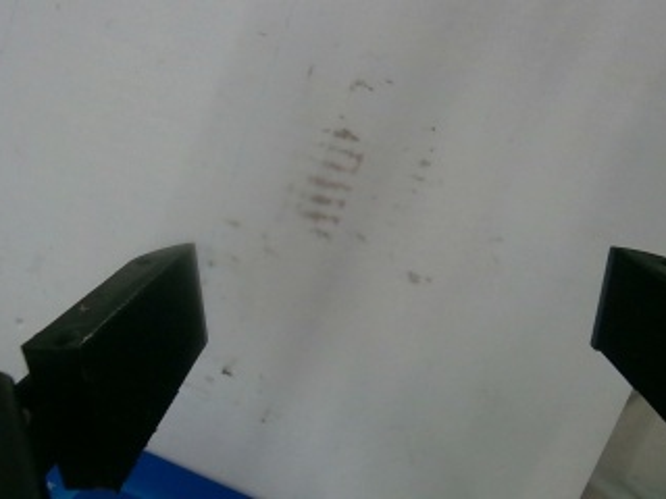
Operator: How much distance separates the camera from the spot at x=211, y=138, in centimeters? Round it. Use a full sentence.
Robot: The range from the camera to the spot at x=211, y=138 is 31 cm.
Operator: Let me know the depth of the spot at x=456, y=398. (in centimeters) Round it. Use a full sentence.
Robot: The distance between the lens and the spot at x=456, y=398 is 30 cm.
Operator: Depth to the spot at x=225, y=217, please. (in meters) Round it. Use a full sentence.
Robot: The depth of the spot at x=225, y=217 is 0.31 m.
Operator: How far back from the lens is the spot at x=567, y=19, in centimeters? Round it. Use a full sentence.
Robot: The spot at x=567, y=19 appears at a camera distance of 27 cm.
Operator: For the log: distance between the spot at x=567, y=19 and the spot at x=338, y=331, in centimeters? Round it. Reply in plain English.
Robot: Straight-line distance, the spot at x=567, y=19 to the spot at x=338, y=331: 25 cm.
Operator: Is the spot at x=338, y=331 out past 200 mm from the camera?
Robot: yes
